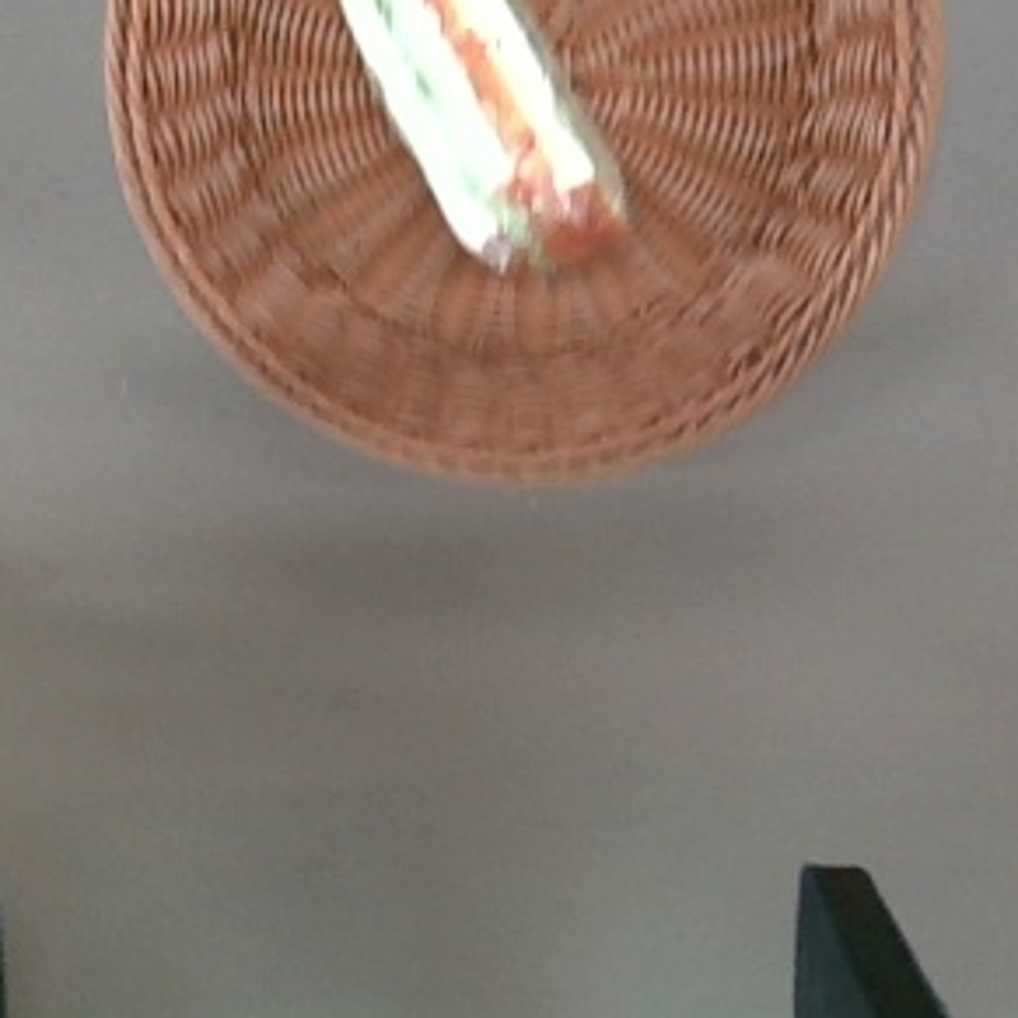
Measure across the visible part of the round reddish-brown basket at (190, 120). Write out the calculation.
Actual size ≈ 29.1 cm
Edges: (106, 48), (939, 48)
Apparent size = 939 - 106 = 833 px
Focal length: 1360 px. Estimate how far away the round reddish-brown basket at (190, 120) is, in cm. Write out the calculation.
Distance = focal length * actual size / apparent size = 1360 * 29.1 / 833 = 47.5 cm
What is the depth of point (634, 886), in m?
0.629
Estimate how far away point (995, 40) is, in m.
0.518
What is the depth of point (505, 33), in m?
0.433
